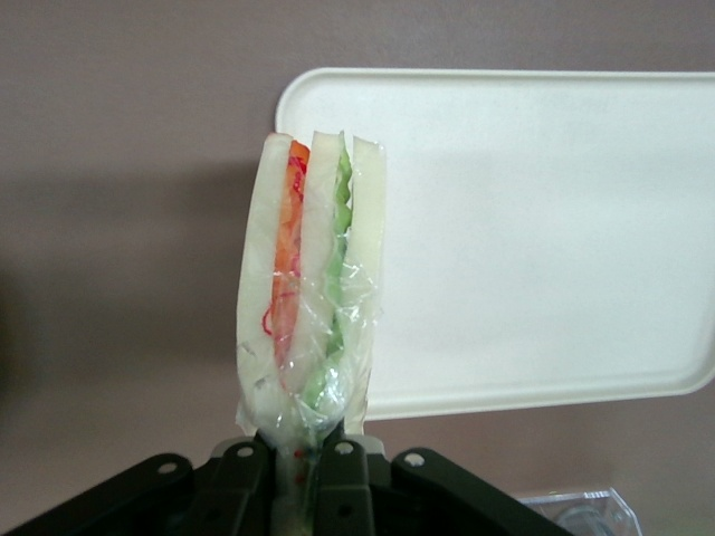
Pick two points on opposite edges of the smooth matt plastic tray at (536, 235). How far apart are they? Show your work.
Physical size ≈ 27.7 cm
Edges: (494, 70), (494, 410)
Size in pixels = 410 - 70 = 340 px
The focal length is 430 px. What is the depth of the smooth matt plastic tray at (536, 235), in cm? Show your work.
Depth = focal length × physical size / size in pixels = 430 × 27.7 / 340 = 35.0 cm
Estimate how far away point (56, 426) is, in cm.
34.2
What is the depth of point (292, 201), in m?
0.143
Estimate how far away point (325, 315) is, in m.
0.131
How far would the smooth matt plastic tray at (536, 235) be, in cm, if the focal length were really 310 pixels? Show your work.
Depth = focal length × physical size / size in pixels = 310 × 27.7 / 340 = 25.3 cm
